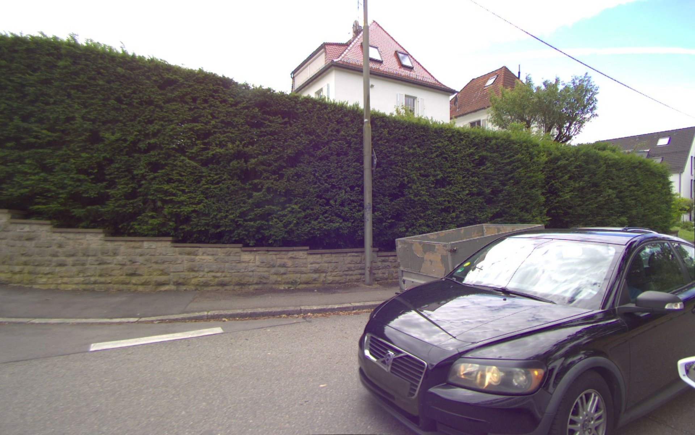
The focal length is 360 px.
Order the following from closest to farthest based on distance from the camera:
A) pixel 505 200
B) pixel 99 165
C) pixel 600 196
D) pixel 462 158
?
pixel 99 165 < pixel 462 158 < pixel 505 200 < pixel 600 196

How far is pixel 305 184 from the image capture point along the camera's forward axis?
7.26m

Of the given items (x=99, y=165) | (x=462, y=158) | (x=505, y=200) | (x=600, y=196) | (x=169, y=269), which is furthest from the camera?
(x=600, y=196)

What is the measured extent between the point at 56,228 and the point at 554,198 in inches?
518

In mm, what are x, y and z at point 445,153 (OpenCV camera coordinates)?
(2367, -1608, 8902)

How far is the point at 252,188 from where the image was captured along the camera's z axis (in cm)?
759

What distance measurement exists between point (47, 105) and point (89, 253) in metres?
2.62

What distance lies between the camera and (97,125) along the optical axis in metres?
6.47

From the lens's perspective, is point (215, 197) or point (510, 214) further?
point (510, 214)

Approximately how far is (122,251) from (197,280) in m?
1.42

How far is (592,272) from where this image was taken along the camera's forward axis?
4.32 meters

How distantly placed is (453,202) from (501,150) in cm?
230

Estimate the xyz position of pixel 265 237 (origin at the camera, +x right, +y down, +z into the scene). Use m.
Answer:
(-1.76, 0.34, 7.42)

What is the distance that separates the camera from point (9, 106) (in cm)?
643

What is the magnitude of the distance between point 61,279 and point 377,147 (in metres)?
6.60

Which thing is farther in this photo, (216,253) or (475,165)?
(475,165)

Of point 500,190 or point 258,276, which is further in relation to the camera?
point 500,190

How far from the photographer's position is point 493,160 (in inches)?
386

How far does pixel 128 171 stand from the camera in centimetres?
673

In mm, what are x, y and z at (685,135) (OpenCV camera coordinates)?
(44303, -10677, 47055)

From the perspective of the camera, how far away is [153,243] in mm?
6667

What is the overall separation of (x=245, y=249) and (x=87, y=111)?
365 cm

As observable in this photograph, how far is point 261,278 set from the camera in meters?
7.03
